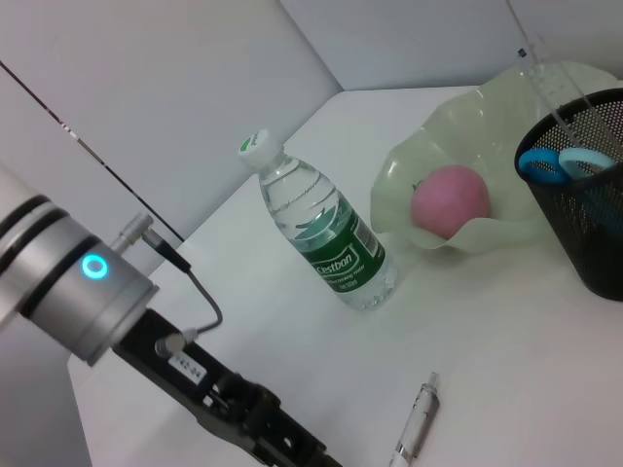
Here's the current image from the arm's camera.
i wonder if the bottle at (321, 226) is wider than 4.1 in no
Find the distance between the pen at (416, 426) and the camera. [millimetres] Looks like 394 mm.
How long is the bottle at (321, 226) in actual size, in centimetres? 18.1 cm or so.
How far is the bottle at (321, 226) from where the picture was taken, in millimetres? Depth: 470 mm.
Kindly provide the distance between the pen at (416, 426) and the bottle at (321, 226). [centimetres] Best guess: 16.6 cm.
